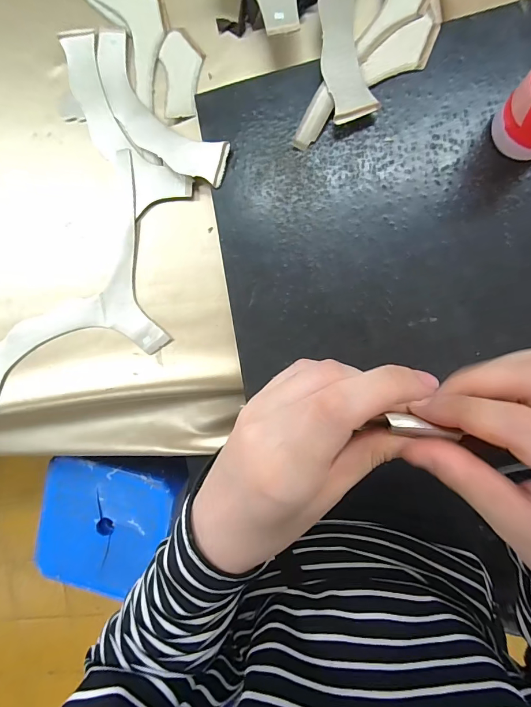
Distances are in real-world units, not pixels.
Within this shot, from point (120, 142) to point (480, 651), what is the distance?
19.63 inches

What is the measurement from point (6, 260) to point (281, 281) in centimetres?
28.6

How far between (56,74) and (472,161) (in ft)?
1.273

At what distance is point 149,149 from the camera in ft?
1.146

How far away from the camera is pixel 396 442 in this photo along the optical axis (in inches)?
6.68

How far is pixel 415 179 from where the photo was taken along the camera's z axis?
306mm

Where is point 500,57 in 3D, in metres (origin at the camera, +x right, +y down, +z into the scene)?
(0.183, -0.231, 0.290)

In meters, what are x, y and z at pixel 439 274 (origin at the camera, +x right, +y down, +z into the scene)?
(0.144, -0.066, 0.308)

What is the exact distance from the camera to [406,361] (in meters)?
0.314

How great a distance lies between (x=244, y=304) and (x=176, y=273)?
83 mm

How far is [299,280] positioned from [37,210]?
0.915ft

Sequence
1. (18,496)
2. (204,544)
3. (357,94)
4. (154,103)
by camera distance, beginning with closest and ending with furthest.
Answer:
(204,544) < (357,94) < (154,103) < (18,496)

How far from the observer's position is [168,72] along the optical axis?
343 millimetres

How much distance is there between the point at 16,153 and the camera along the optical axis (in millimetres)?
372

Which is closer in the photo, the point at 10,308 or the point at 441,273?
the point at 441,273

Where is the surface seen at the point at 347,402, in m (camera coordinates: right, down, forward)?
(0.027, 0.017, 0.125)

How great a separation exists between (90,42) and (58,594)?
1.521 metres

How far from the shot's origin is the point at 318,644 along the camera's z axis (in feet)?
0.852

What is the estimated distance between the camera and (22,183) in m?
0.373

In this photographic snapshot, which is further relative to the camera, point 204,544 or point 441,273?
point 441,273

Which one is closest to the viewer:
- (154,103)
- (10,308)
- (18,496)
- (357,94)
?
(357,94)

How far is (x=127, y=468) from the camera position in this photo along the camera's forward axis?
680mm

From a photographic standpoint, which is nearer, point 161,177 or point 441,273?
point 441,273
